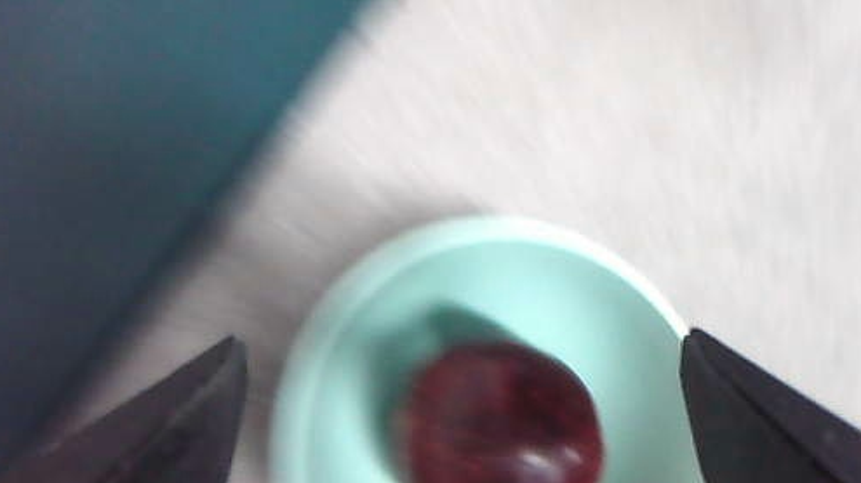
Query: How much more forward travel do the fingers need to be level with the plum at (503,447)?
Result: About 2.4 inches.
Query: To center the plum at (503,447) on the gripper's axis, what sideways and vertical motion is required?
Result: Right 0.3 inches, down 2.7 inches.
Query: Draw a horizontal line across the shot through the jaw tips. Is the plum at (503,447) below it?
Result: Yes.
